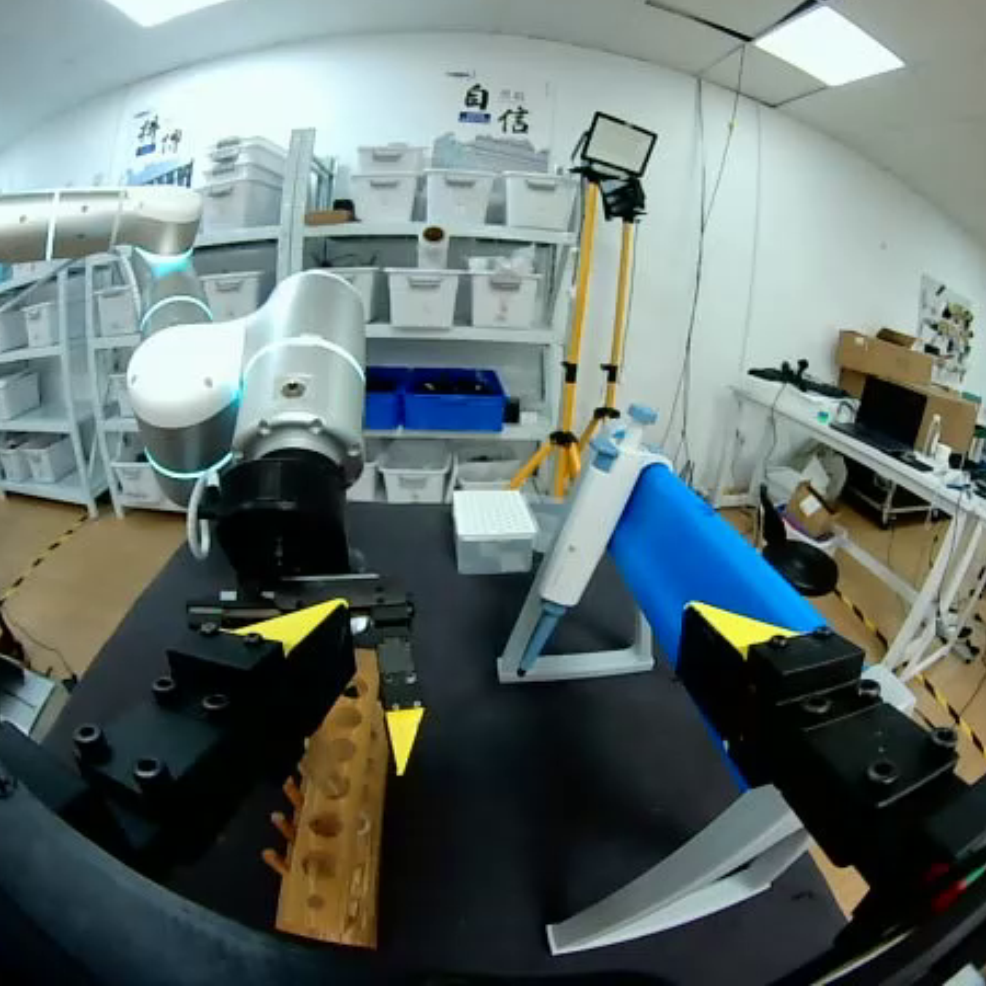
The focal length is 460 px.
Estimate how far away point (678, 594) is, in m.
0.213
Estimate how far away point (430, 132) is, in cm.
193.7
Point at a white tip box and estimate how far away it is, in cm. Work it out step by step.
Pixel: (494, 529)
Edge pixels: (454, 531), (537, 531)
Apparent span = 537 - 454 = 83 px
Actual span ≈ 10.8 cm
Depth = focal length × actual span / apparent span = 460 × 10.8 / 83 = 59.9 cm
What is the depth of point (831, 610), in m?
1.635
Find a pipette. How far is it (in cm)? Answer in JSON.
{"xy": [577, 529], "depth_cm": 29.0}
